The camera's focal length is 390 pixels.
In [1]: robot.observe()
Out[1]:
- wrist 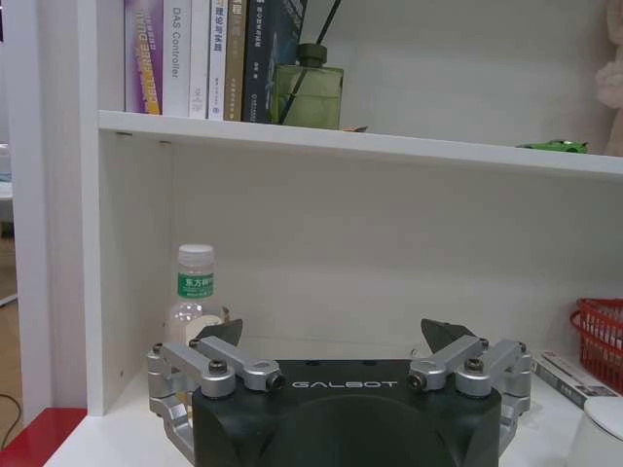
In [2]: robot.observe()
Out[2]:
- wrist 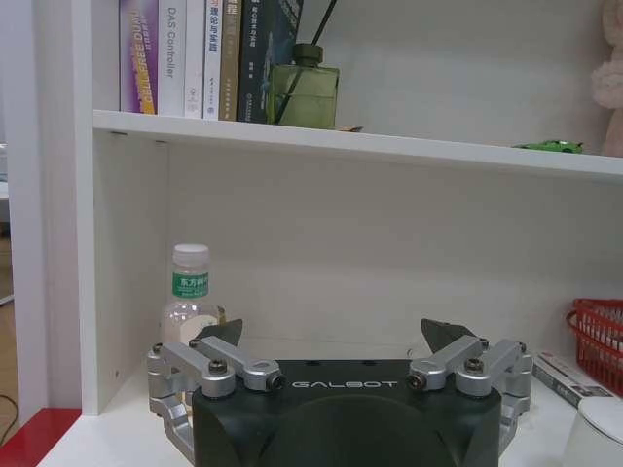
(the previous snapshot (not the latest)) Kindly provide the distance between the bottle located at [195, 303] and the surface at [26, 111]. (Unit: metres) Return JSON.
{"value_m": 0.456}
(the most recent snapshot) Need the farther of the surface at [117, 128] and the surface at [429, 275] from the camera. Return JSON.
{"value": "surface at [429, 275]"}
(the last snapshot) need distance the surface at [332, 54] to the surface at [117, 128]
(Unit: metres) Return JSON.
{"value_m": 0.366}
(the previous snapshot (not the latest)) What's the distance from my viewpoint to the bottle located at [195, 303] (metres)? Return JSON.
{"value_m": 0.443}
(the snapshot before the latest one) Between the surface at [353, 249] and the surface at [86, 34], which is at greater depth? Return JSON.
{"value": "surface at [353, 249]"}
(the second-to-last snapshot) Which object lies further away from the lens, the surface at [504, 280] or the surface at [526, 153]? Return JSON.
{"value": "surface at [504, 280]"}
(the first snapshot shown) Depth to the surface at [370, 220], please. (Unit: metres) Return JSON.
{"value_m": 0.659}
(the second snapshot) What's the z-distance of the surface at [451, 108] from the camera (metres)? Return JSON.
{"value_m": 0.633}
